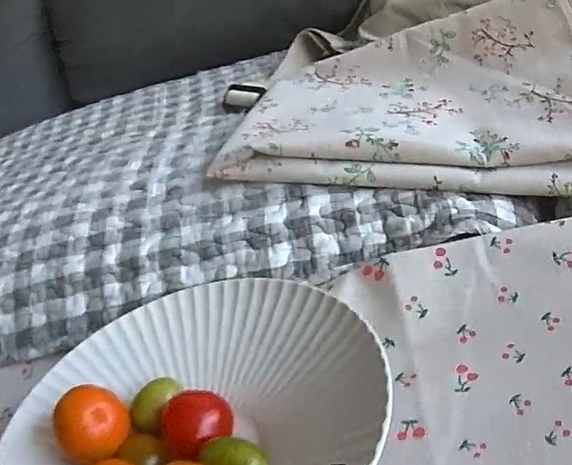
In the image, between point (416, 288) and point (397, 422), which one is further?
point (416, 288)

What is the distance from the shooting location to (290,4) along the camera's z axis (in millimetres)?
769

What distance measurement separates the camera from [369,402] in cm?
25.0

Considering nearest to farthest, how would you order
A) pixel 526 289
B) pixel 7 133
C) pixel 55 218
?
pixel 526 289, pixel 55 218, pixel 7 133

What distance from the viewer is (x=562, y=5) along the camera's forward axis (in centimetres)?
43.6

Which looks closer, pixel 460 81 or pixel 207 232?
pixel 207 232

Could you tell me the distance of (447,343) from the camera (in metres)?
0.32

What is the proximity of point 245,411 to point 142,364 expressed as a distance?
7.5 centimetres

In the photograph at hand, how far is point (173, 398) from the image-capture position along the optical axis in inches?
11.35

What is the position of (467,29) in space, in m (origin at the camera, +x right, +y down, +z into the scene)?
(0.162, -0.183, 0.488)

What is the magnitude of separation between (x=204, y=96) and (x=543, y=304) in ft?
1.70

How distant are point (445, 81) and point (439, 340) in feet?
0.84

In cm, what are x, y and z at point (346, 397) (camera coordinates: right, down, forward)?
(2.9, 7.5, 26.6)

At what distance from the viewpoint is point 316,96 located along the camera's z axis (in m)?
0.52

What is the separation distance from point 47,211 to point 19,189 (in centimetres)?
13.8

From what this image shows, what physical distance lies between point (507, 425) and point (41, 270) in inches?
13.64

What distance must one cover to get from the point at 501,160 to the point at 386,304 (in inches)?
5.19

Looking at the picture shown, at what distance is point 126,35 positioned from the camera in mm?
825

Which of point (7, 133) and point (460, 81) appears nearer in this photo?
point (460, 81)

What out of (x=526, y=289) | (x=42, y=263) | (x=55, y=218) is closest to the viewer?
(x=526, y=289)

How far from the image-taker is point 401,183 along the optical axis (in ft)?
1.30

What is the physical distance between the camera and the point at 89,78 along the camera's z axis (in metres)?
0.87

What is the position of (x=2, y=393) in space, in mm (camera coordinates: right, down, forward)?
(-210, 115, 391)
